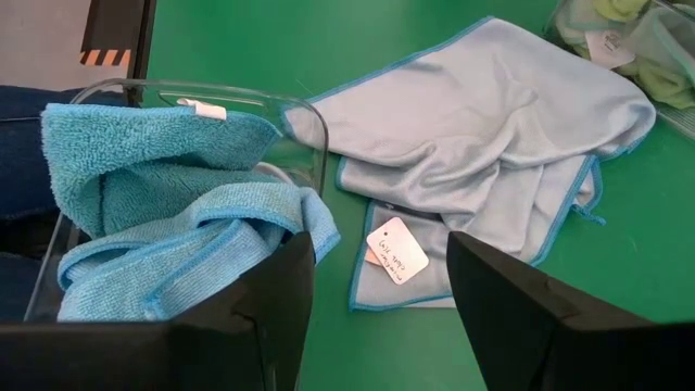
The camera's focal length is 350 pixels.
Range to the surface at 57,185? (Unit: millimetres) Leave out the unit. 205
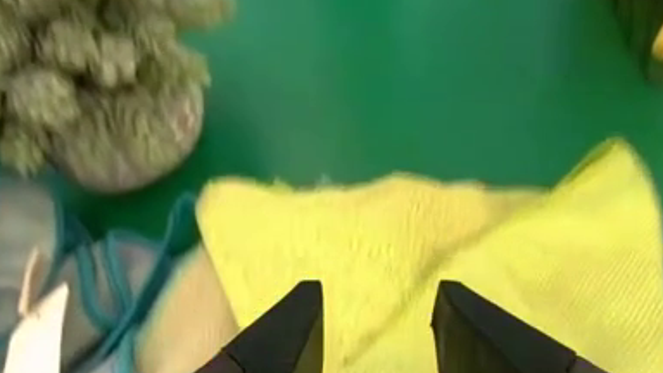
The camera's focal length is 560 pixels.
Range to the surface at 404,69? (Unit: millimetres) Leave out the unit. 341
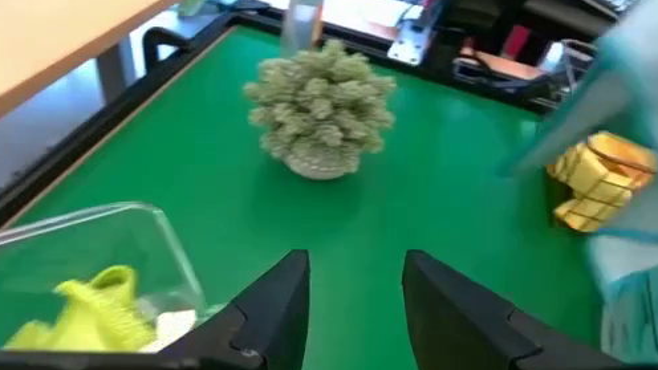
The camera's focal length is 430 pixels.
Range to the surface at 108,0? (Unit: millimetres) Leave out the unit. 699
